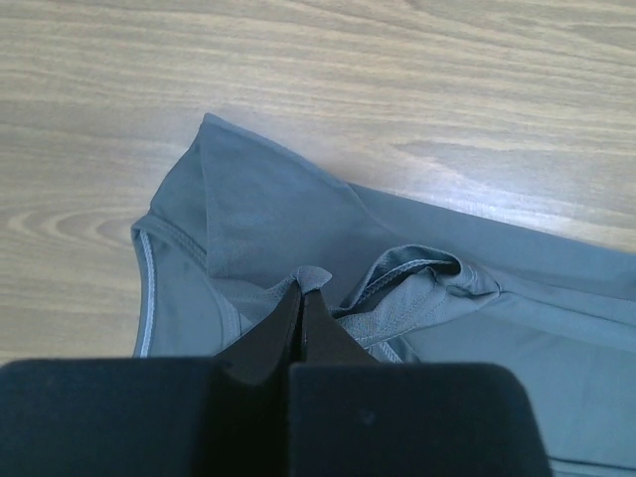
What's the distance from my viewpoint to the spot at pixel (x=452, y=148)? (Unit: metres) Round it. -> Approx. 0.26 meters.
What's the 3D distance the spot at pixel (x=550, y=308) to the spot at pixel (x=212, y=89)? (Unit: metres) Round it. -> Approx. 0.27 meters.
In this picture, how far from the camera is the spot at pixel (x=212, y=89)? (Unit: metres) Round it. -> Approx. 0.25 meters.
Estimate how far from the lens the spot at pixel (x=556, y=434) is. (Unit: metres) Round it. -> Approx. 0.29 meters.
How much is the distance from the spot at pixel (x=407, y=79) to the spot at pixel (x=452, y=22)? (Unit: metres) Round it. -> Approx. 0.05 meters.
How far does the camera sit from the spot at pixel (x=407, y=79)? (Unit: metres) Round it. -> Approx. 0.25 meters.
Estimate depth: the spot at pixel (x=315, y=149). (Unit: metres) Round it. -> Approx. 0.26 meters.
